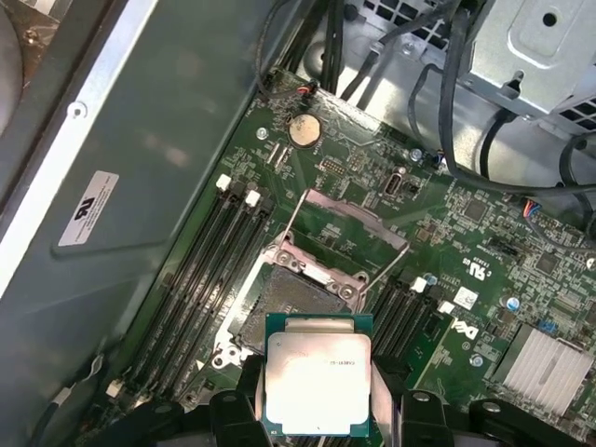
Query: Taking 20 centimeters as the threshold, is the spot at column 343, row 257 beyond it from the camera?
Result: yes
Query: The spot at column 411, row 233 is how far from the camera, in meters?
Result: About 0.243 meters from the camera.
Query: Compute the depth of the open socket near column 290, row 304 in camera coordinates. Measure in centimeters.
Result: 24.2 centimeters or so.
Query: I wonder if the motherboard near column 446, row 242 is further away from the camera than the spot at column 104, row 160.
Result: yes
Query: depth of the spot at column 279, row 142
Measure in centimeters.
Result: Roughly 24.3 centimeters.
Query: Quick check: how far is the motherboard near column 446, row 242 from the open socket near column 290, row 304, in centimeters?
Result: approx 11.1 centimeters
